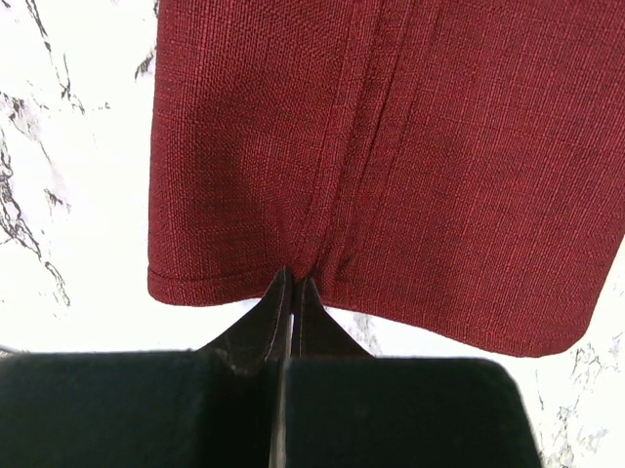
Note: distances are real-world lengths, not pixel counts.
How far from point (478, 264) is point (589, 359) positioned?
0.084 m

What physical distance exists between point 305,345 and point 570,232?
11.7 centimetres

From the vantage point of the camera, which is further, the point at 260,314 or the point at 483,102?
the point at 483,102

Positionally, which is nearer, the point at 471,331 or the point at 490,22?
the point at 490,22

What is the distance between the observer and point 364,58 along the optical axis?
124mm

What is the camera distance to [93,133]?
0.141 meters

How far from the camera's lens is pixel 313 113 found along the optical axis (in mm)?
131

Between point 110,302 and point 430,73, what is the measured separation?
15.8cm

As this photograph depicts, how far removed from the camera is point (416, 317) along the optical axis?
6.27 inches

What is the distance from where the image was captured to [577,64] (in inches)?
4.93

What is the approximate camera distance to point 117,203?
15.1cm

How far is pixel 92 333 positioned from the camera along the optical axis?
0.563 ft

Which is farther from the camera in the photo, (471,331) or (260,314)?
(471,331)

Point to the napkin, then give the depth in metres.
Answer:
(391, 146), 0.137 metres

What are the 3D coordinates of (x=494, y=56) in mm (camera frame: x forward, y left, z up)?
(127, -60, 61)

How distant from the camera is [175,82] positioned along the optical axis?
4.60 inches

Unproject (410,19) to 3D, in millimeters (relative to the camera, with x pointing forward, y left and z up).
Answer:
(121, -31, 70)

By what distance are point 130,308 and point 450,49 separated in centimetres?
16.2
